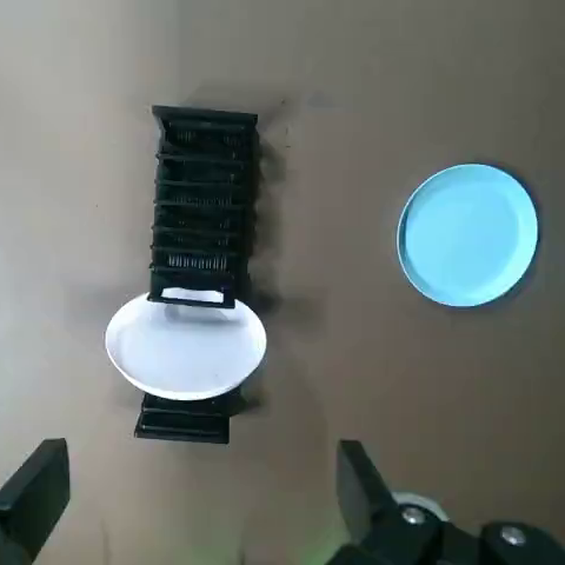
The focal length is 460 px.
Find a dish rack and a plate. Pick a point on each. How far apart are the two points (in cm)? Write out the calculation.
Dish rack: pixel (207, 170), depth ≈ 56.5 cm
Plate: pixel (469, 223), depth ≈ 59.9 cm
Offset in the image plane ≈ 34.9 cm
Depth offset = 59.9 − 56.5 = 3.4 cm
Distance = √(offset in the image plane² + depth offset²) = √(34.9² + 3.4²) = 35.1 cm
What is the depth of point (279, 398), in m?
0.640
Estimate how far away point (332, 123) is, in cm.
58.5
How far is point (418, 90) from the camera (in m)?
0.579
